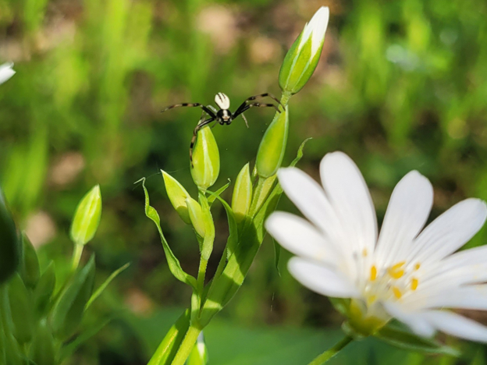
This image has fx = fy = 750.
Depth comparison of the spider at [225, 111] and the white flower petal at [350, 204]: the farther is the spider.
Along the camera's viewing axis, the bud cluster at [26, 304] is 3 in out.
